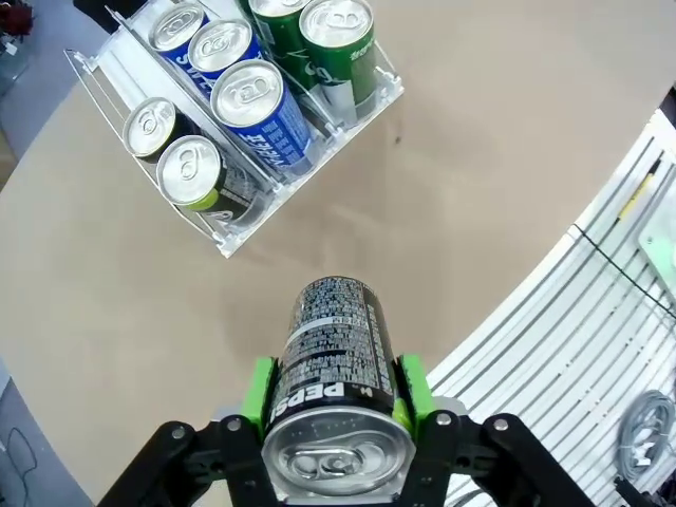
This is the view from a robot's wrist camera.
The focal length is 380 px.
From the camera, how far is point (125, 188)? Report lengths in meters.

0.396 m

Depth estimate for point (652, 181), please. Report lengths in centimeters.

45.8 cm

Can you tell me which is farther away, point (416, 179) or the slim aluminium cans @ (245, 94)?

point (416, 179)

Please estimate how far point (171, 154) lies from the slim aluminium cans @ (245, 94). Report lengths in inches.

2.9 in

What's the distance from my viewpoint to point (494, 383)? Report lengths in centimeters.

46.4 cm

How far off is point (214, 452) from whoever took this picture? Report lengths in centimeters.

9.6 cm

